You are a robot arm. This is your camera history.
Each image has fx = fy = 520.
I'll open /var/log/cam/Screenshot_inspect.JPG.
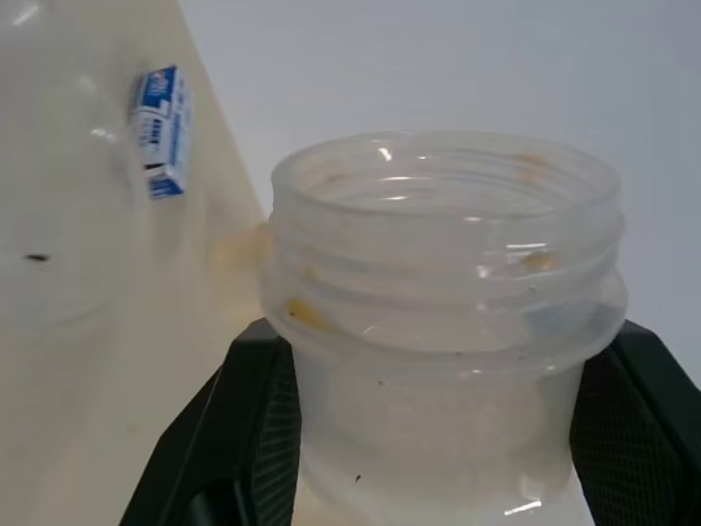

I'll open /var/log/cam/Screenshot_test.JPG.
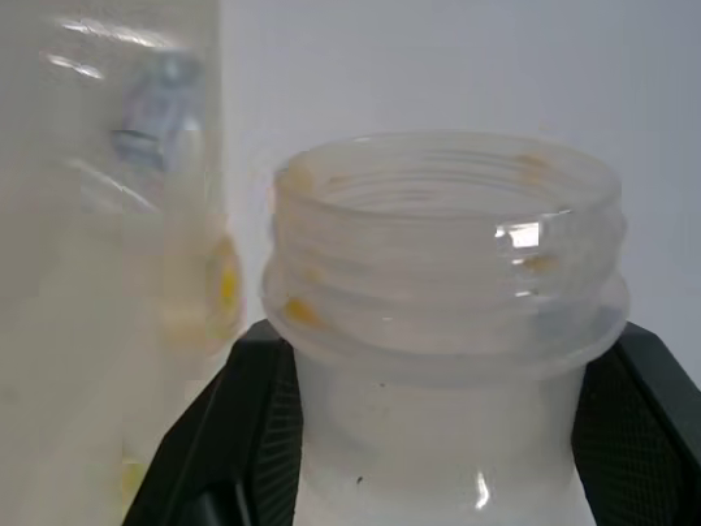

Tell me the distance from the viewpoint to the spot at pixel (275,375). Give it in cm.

7.0 cm

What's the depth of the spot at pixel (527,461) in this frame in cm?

8.2 cm

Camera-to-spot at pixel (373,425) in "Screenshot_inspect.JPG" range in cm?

7.6 cm

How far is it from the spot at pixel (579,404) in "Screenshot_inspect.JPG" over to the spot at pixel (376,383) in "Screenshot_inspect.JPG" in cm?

3.2 cm

